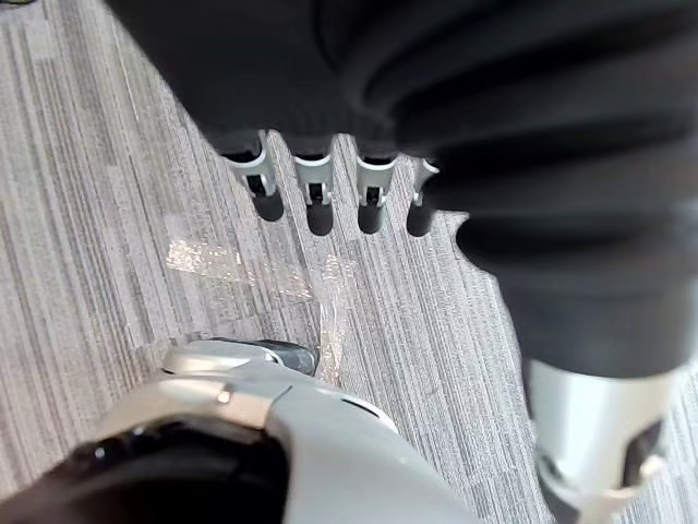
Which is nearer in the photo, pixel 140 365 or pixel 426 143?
pixel 426 143

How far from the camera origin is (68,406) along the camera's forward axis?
54.0 cm

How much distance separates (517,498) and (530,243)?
31.69 inches

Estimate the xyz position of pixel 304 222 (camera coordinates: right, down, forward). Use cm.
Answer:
(-9.9, -9.2, 60.5)

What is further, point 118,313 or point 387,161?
point 118,313

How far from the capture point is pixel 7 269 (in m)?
0.525

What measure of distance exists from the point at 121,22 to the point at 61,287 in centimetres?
65.0

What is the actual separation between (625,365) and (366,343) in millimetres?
551

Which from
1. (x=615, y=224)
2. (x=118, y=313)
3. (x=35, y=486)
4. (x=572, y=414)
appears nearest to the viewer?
(x=615, y=224)

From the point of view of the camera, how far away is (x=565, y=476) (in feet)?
0.355

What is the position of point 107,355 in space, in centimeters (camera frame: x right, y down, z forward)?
(-41.7, 13.8, 55.0)

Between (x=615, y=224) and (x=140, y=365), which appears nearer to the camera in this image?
(x=615, y=224)

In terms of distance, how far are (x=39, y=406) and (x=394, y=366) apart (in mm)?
595

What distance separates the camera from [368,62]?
0.055 metres

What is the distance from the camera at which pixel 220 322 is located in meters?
0.580

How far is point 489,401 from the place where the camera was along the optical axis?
656 millimetres

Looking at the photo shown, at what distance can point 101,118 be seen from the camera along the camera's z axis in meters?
0.548

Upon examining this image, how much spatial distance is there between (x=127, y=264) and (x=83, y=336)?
0.135m

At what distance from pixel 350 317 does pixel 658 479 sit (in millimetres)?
769

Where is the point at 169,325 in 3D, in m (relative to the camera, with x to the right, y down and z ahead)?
(-0.323, 0.092, 0.566)

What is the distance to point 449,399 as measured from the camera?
644 mm

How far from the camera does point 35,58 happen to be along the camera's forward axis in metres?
0.531

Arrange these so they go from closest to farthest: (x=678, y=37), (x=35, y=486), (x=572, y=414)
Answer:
(x=678, y=37) → (x=572, y=414) → (x=35, y=486)
